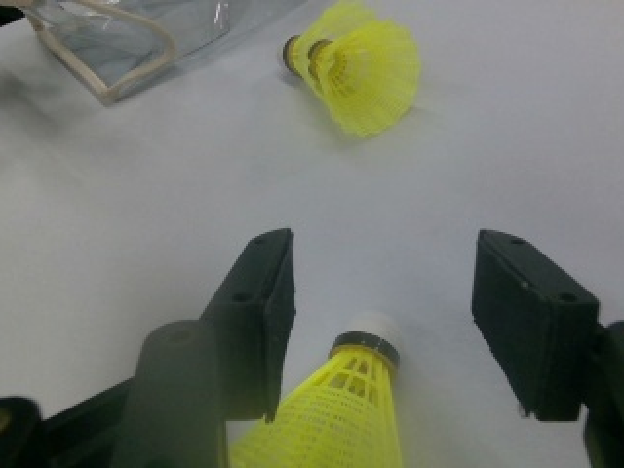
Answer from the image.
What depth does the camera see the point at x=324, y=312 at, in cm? 19.4 centimeters, roughly.
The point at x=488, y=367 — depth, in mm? 163 millimeters or so.
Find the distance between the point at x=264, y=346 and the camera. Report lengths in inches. The point at x=264, y=346 sits about 2.9 inches away.
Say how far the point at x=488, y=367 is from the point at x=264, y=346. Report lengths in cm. Looks like 12.3 centimeters.
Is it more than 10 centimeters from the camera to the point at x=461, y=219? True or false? true
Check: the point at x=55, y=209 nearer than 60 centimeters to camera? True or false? true
